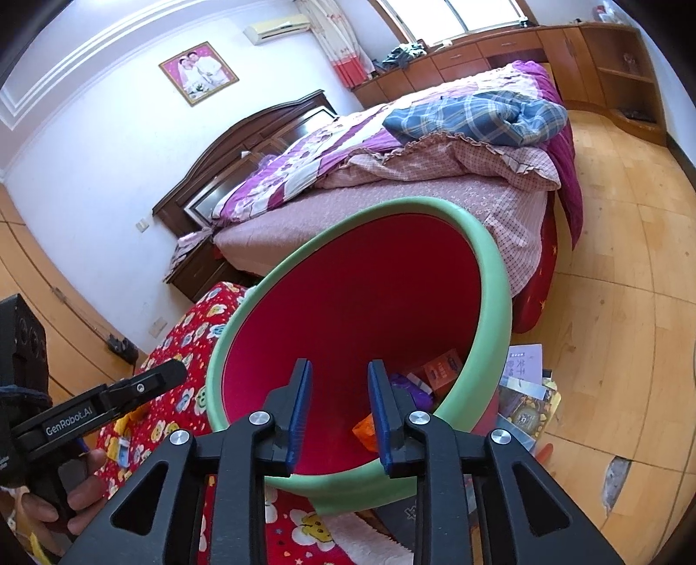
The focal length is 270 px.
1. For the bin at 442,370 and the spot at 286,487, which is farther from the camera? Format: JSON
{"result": "bin at 442,370"}
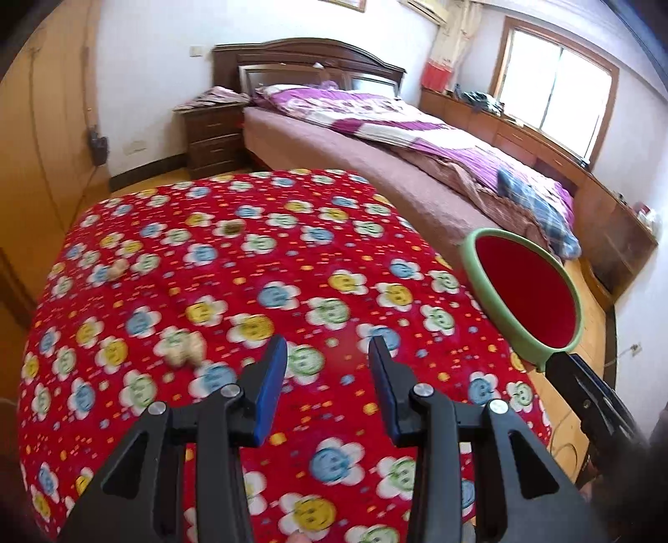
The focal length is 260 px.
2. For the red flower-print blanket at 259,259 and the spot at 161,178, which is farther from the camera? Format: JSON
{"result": "spot at 161,178"}
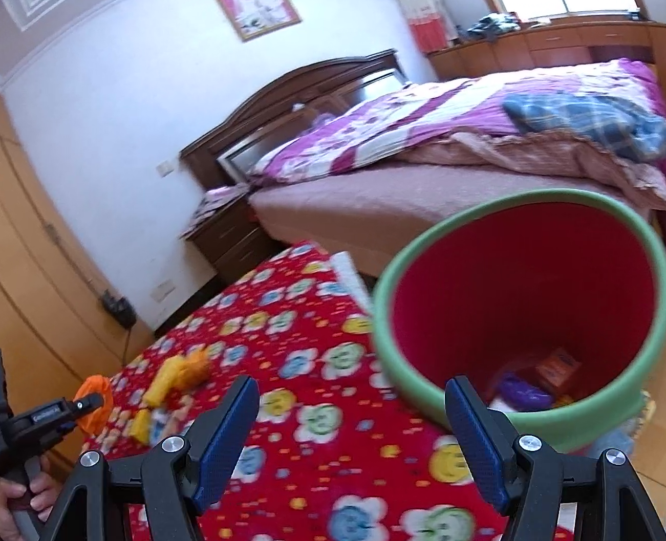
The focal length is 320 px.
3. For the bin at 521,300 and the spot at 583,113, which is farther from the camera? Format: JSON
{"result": "spot at 583,113"}
